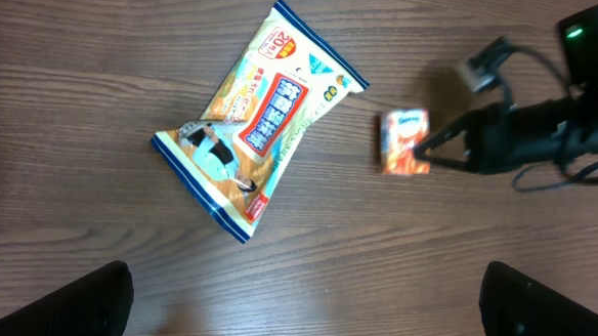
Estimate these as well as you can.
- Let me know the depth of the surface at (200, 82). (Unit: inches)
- Around 14.2 inches.
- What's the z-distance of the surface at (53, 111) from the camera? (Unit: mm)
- Depth: 331 millimeters.
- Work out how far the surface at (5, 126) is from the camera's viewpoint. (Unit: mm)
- It's roughly 322 millimeters from the lens.
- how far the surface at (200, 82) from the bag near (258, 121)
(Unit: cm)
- ~8.0 centimeters
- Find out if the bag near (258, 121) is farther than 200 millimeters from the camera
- Yes.
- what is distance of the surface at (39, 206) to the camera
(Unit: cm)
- Maybe 33.6 centimeters.
